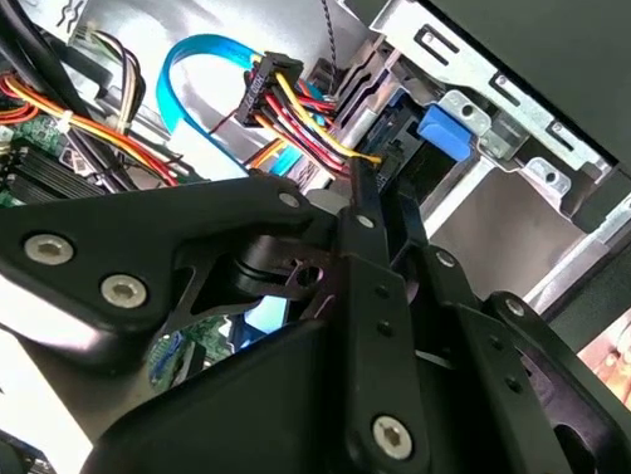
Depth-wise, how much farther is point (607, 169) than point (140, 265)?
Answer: about 66 mm
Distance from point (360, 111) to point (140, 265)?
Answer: about 110 mm
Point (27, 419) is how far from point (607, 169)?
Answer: about 154 mm
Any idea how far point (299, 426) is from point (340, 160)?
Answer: about 104 mm
